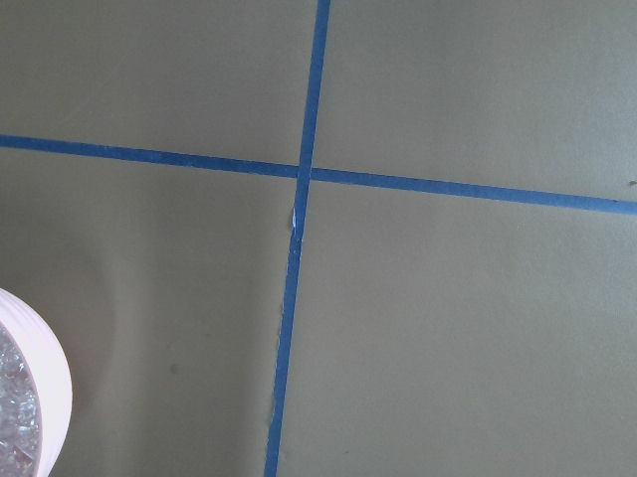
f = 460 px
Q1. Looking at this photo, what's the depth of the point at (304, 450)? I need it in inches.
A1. About 14.6 in

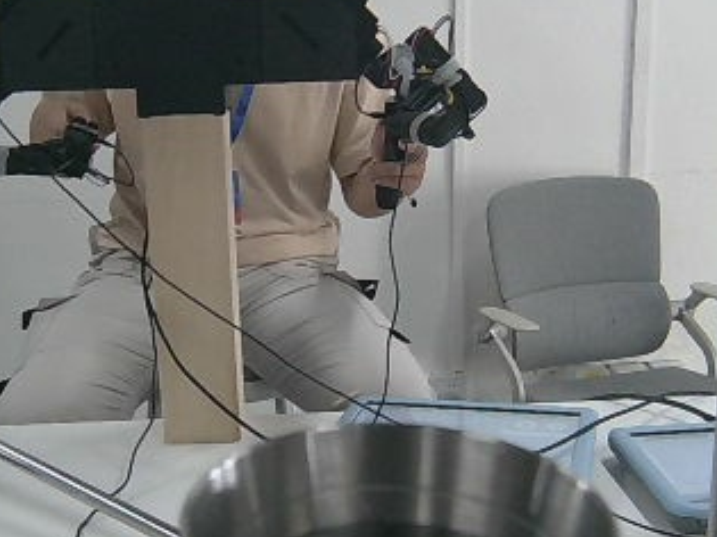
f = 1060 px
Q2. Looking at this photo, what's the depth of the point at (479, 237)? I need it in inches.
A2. About 103.1 in

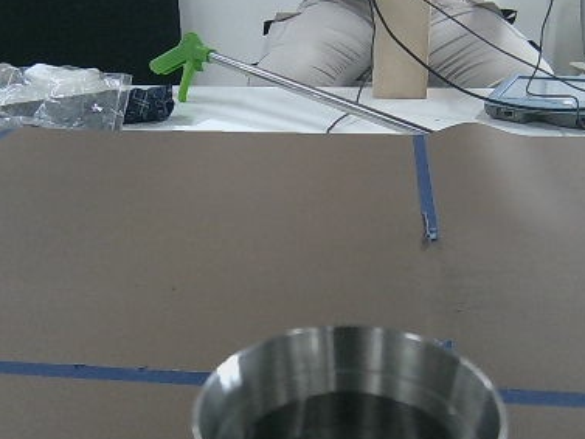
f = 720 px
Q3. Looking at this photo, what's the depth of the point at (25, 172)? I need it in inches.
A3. About 23.4 in

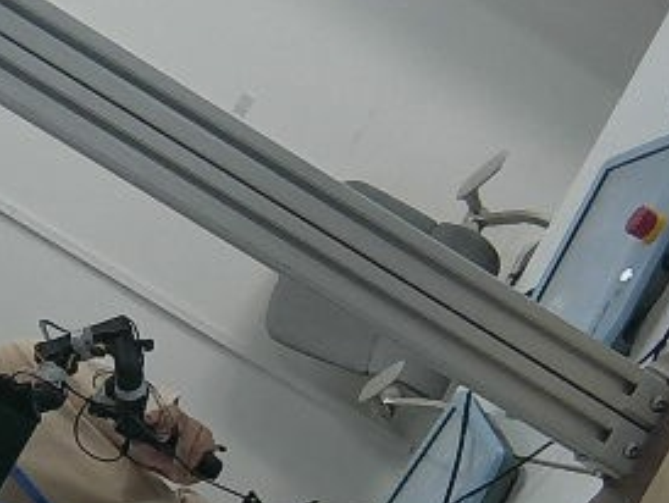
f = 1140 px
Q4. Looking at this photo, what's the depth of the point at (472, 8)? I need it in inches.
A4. About 113.4 in

